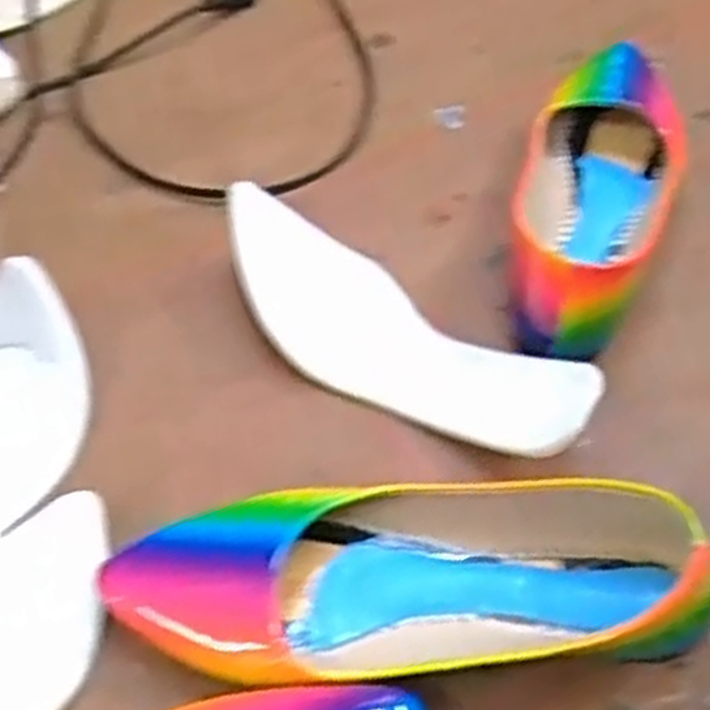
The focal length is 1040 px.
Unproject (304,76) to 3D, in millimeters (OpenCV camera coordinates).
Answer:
(-32, -184, 699)

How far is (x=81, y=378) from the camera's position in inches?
20.42

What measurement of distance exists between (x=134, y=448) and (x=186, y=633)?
0.345 ft

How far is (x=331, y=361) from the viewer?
52.7cm

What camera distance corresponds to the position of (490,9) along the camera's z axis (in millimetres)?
788

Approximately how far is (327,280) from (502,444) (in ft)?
0.443

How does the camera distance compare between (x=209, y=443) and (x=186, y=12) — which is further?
(x=186, y=12)

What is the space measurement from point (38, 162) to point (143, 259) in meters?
0.124

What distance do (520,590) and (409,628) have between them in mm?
50

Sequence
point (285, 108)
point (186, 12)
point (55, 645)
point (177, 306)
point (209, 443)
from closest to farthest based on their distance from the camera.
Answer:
point (55, 645) → point (209, 443) → point (177, 306) → point (285, 108) → point (186, 12)

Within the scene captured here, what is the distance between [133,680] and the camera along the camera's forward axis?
43.6 centimetres

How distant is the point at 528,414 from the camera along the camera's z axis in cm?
47.6

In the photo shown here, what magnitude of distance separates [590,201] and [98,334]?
283 mm

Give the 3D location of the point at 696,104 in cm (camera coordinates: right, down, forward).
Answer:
(23.4, -17.2, 69.7)

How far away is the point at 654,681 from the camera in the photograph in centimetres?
43.1

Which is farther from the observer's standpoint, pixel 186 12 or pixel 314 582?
pixel 186 12

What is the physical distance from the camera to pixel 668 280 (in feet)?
1.837

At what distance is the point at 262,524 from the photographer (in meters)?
0.453

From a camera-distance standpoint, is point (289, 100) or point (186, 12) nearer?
point (289, 100)

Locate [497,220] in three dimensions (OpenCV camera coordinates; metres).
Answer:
(0.082, -0.077, 0.594)

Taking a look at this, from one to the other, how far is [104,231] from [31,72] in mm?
167

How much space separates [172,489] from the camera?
1.590 ft

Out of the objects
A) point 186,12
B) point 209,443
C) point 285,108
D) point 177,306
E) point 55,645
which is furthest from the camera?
point 186,12
